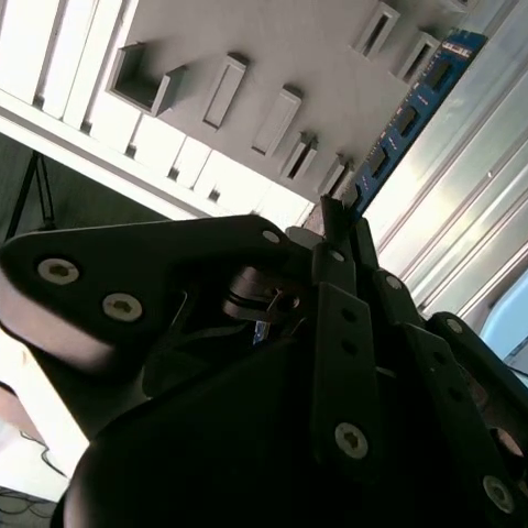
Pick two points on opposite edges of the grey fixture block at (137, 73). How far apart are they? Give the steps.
Actual size ≈ 4.8 cm
Edges: (115, 61), (176, 96)
Size in pixels = √((176 - 115)² + (96 - 61)²) = 70 px
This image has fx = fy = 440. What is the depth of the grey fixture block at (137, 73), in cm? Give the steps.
Depth = focal length · actual size / size in pixels = 440 · 4.8 / 70 = 30.2 cm
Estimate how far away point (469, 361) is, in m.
0.116
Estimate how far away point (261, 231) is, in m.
0.117
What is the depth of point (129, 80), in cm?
32.6
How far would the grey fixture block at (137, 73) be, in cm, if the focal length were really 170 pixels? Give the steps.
Depth = focal length · actual size / size in pixels = 170 · 4.8 / 70 = 11.7 cm
